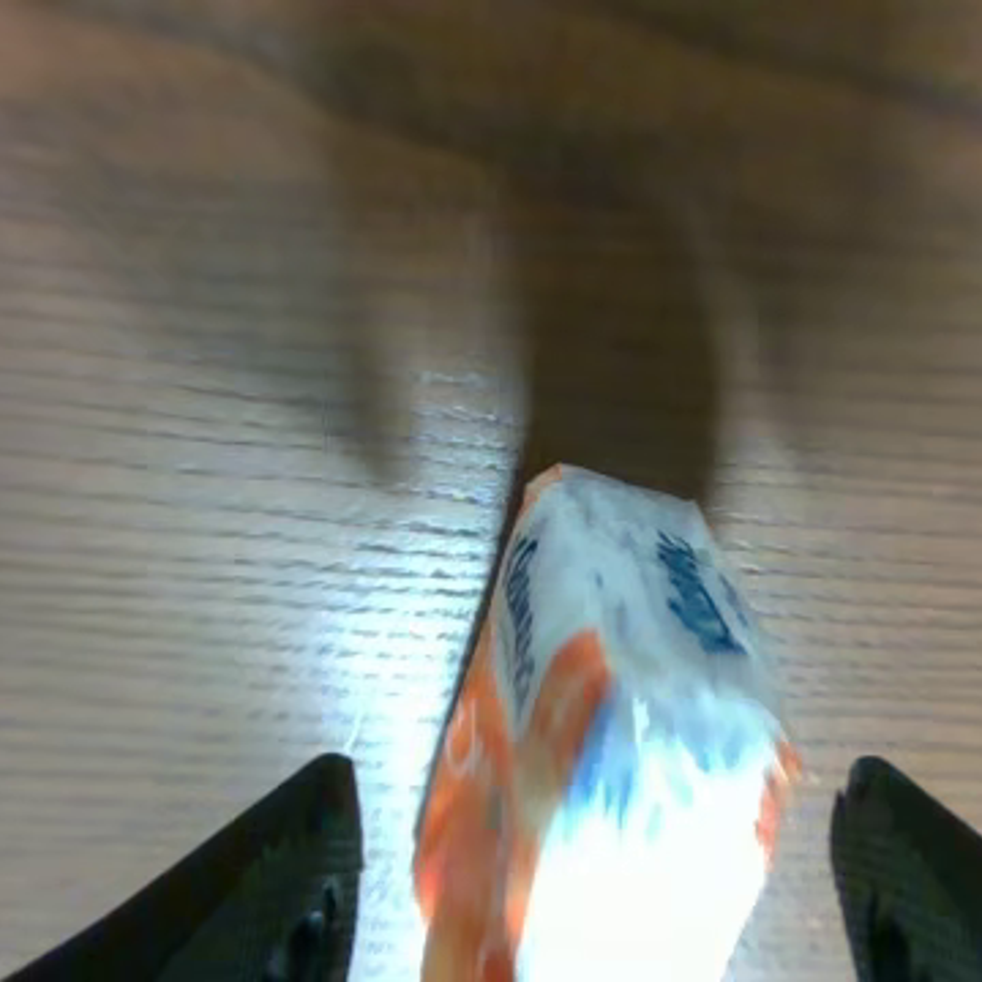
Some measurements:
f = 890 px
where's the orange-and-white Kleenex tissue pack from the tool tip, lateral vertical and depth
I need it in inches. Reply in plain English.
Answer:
0.1 in to the right, 0.6 in up and 0.4 in back in the hand's frame.
